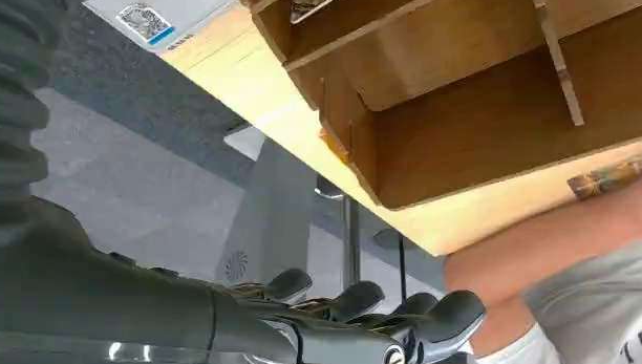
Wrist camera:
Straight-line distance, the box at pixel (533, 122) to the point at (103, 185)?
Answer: around 2093 mm
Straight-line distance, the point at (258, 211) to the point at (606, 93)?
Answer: around 1275 mm
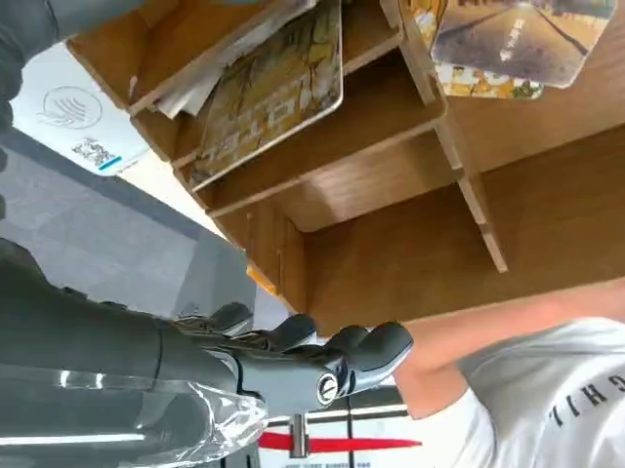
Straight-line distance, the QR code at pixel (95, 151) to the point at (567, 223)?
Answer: around 248 mm
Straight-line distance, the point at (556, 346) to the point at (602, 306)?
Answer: around 394 mm
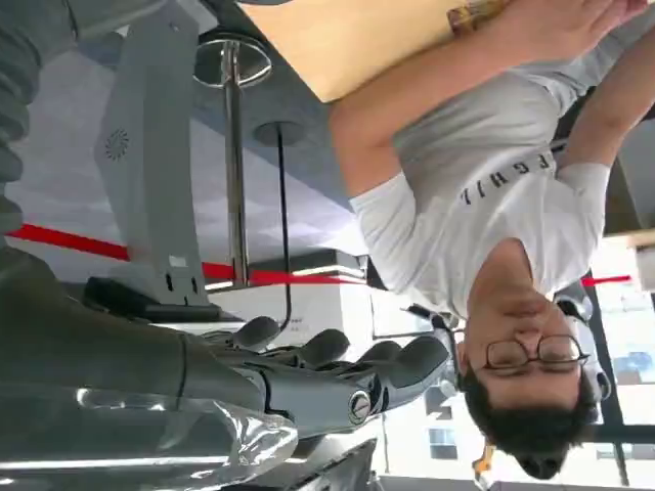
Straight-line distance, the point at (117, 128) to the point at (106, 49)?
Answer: around 569 mm
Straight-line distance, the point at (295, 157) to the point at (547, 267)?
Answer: around 2190 mm
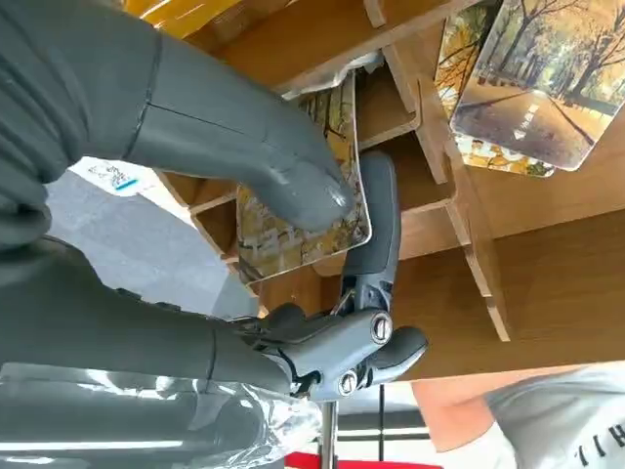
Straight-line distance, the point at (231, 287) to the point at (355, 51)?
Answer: around 1365 mm
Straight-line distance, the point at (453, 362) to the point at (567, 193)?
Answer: around 86 mm
